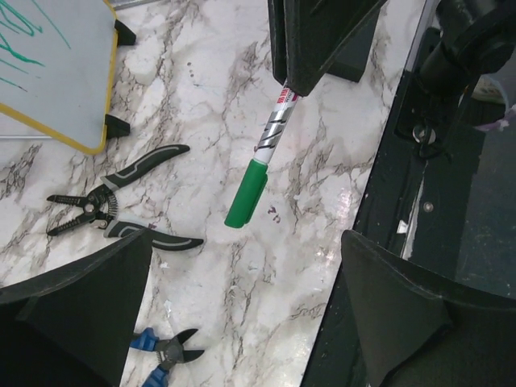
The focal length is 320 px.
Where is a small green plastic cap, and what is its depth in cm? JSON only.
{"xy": [253, 183], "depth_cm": 17.8}
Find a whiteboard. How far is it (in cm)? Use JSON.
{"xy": [58, 43], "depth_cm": 31.7}
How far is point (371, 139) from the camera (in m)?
0.406
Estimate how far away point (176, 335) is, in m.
0.302
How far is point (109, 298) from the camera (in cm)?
10.5
